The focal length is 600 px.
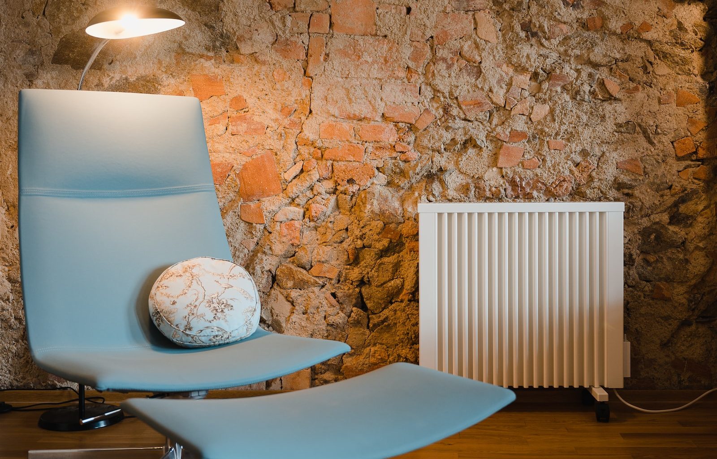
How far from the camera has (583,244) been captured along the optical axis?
1.85 meters

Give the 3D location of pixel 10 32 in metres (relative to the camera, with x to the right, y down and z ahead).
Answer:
(-1.16, -0.66, 2.01)

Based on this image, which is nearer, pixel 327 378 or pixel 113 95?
pixel 113 95

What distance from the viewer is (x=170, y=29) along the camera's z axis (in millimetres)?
1996

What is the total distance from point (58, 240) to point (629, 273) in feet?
5.57

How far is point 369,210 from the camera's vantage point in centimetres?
202

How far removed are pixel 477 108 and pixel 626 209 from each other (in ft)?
1.95

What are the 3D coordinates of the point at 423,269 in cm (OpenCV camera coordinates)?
(20, 12, 184)

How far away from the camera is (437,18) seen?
199 centimetres

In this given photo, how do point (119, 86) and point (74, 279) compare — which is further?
point (119, 86)

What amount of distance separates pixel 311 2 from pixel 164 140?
0.77 metres

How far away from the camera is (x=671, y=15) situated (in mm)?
1943

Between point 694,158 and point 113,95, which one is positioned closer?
point 113,95

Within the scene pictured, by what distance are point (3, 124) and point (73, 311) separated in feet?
3.37

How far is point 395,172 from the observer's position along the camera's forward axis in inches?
79.6

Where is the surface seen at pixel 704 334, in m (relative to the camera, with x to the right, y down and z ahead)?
(1.14, 0.34, 1.98)

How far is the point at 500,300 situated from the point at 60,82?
1.61 m

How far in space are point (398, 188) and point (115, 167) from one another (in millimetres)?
909

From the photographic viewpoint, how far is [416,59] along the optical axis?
2.00 metres

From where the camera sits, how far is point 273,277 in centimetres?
204

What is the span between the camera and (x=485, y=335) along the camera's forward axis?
1854mm
